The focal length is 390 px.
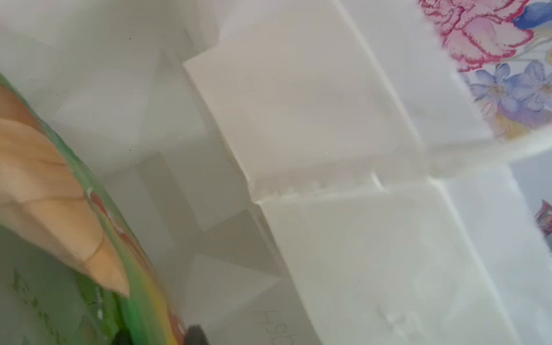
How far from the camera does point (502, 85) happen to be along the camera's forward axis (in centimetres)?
45.6

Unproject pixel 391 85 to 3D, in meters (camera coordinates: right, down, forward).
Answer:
(0.021, -0.017, 0.086)

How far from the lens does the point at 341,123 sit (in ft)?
0.306

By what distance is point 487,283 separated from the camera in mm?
99

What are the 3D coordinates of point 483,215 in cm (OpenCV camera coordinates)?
(3.8, 0.7, 9.3)

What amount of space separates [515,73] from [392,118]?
41.3 centimetres

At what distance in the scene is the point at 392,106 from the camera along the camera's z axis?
0.288ft

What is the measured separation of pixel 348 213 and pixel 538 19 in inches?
15.57

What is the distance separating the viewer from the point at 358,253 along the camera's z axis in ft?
0.344

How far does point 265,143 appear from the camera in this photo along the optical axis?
0.102 meters

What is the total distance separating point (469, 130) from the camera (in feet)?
0.278

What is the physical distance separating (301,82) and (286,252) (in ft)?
0.148

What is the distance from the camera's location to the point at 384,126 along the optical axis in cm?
9.0

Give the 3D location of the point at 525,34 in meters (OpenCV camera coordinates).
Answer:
(0.214, -0.120, 0.422)

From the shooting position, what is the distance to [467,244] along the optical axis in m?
0.096

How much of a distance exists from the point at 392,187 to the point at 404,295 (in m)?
0.026
